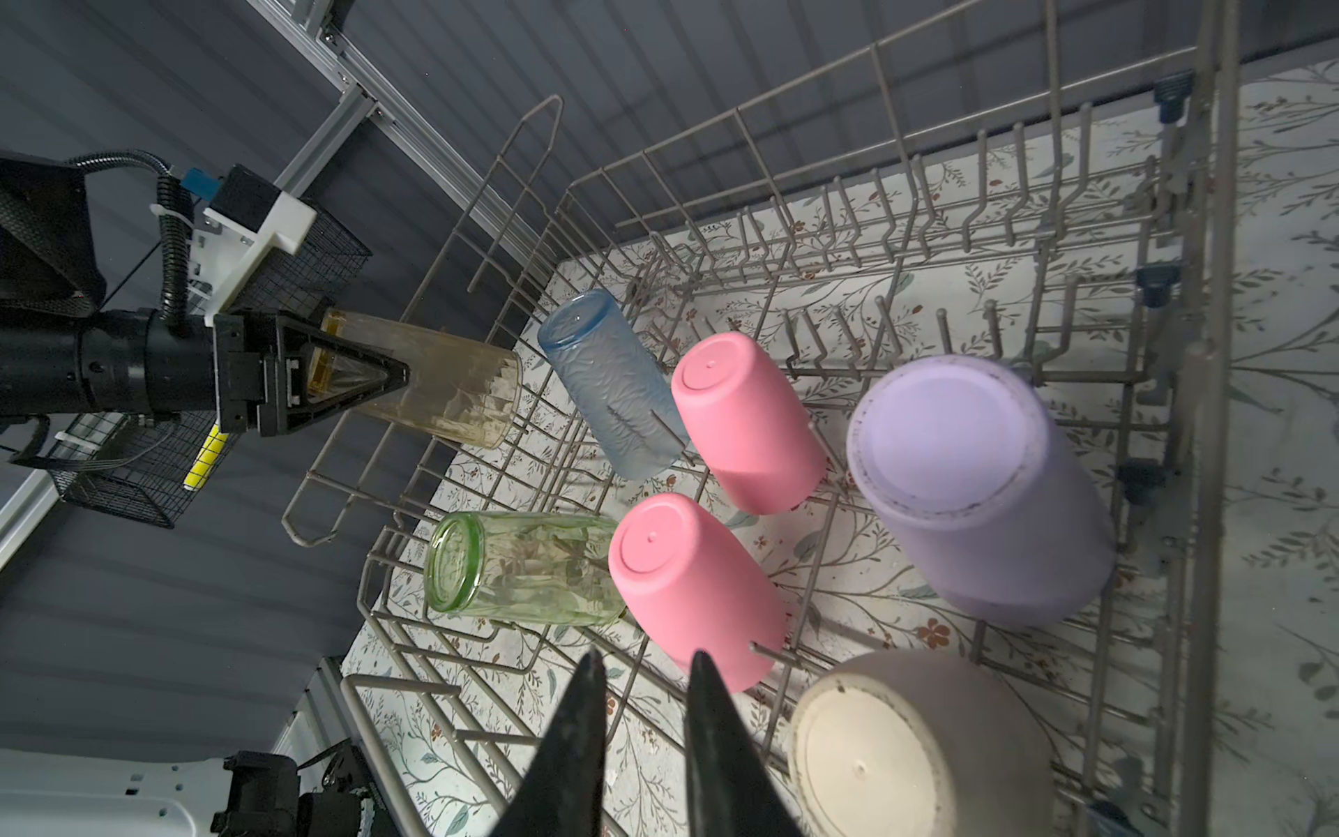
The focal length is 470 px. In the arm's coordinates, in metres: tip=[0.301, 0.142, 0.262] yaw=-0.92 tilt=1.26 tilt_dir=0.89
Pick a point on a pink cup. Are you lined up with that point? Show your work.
Pink cup: at (746, 416)
Spot straight below the gripper: (819, 740)
Offset right in the picture ≈ -0.013 m
Offset up in the picture ≈ 0.157 m
Picture right, in the arm's axes = (cos(yaw), sin(yaw)) = (cos(-0.92), sin(-0.92)) = (0.606, -0.796)
Picture up, in the arm's axes = (-sin(yaw), cos(yaw)) = (0.796, 0.606)
Move = offset right × picture right + offset up × picture up = -0.013 × (0.606, -0.796) + 0.157 × (0.796, 0.606) = (0.117, 0.105) m
New position = tip + move = (0.301, 0.142) + (0.117, 0.105) = (0.418, 0.247) m
Length of the move = √(0.117² + 0.105²) = 0.157 m
Lined up (within 0.02 m)? 0.157 ≥ 0.02, so no
